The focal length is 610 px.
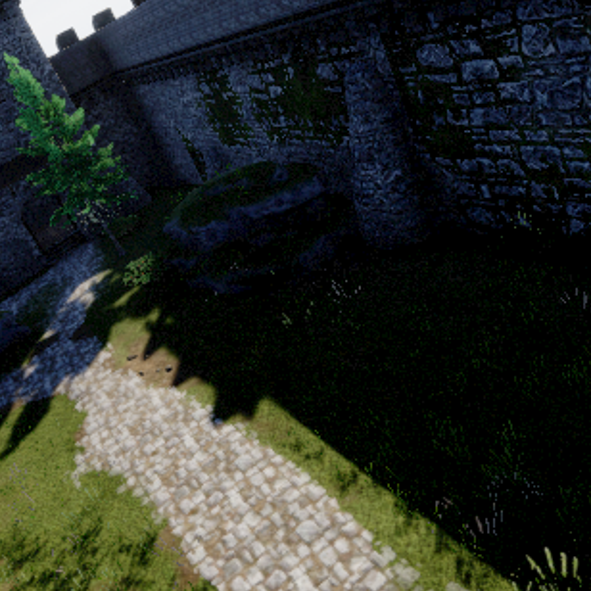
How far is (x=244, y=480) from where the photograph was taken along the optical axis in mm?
14151

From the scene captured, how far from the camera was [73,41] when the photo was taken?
39471mm

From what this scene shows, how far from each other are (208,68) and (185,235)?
8.51m

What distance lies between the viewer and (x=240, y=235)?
74.7 feet

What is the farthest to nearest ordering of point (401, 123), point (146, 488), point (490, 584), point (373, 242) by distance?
point (373, 242) > point (401, 123) > point (146, 488) > point (490, 584)

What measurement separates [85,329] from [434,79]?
52.9 feet

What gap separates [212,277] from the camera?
22605 mm

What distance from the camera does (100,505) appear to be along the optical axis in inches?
592

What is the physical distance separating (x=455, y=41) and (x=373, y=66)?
331 cm

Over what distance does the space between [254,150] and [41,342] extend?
518 inches

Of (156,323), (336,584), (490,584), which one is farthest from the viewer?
(156,323)

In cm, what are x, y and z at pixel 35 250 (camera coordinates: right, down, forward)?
(-1584, -279, 3502)

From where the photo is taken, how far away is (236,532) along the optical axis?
42.6 feet

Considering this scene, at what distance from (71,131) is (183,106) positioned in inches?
304

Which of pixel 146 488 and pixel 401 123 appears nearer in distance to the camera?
pixel 146 488

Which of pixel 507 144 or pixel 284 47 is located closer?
pixel 507 144

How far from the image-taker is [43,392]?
2162 centimetres

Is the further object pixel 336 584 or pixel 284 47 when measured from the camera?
pixel 284 47

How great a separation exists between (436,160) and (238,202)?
22.9 ft

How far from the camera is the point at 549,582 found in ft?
33.5

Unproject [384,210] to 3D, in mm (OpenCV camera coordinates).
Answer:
(2654, -2776, 20273)

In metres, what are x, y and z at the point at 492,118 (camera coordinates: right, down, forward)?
(4.83, -4.58, 16.65)

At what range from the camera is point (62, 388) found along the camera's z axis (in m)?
21.3
